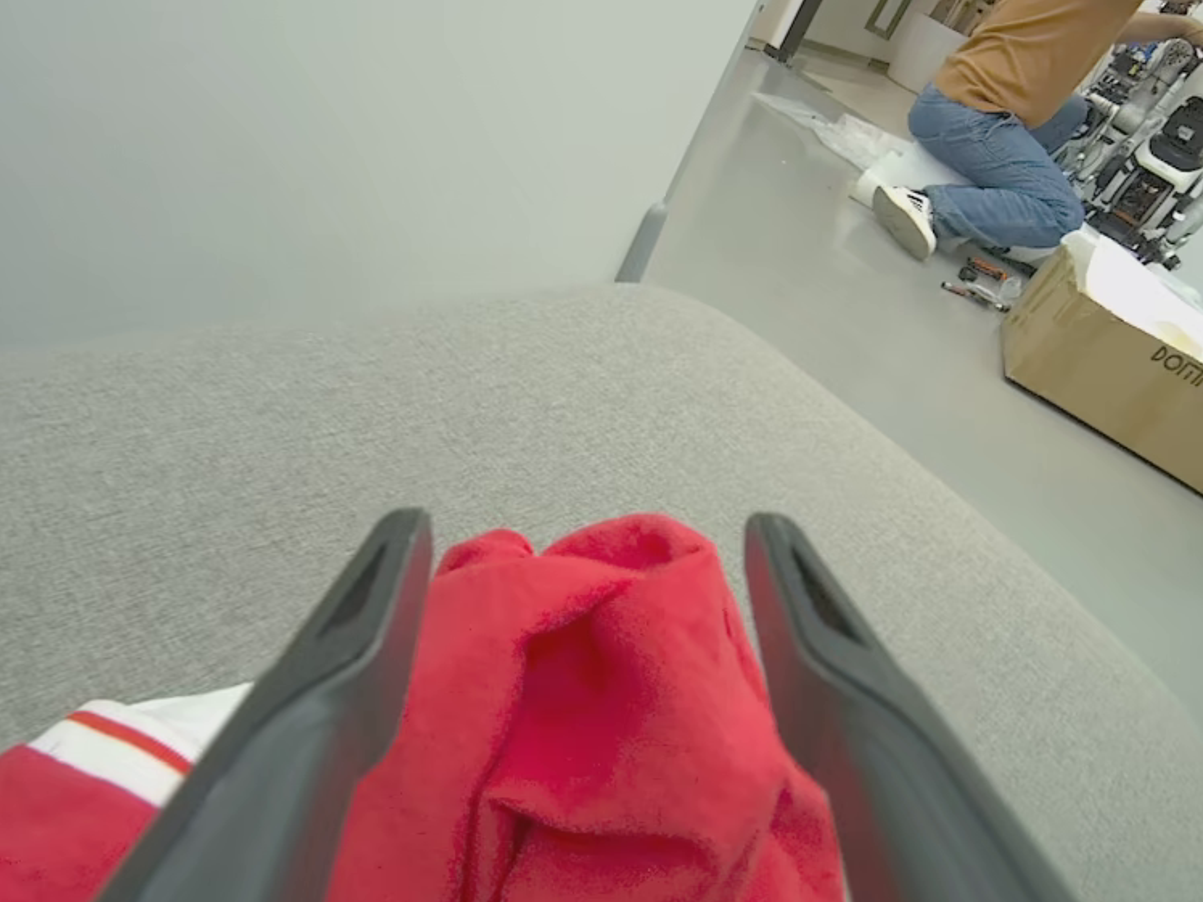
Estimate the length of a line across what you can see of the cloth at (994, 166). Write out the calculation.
Physical size: about 34.9 cm
Edge pixels: (992, 242), (997, 114)
Size in pixels = sqrt((997 - 992)^2 + (242 - 114)^2) = 128 px
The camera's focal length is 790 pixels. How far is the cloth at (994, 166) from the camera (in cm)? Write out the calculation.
Depth = focal length * physical size / size in pixels = 790 * 34.9 / 128 = 215.4 cm
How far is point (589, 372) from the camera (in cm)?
45.6
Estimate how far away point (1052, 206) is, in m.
2.156
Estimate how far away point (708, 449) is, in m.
0.443
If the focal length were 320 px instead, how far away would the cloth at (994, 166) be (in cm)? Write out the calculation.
Depth = focal length * physical size / size in pixels = 320 * 34.9 / 128 = 87.2 cm
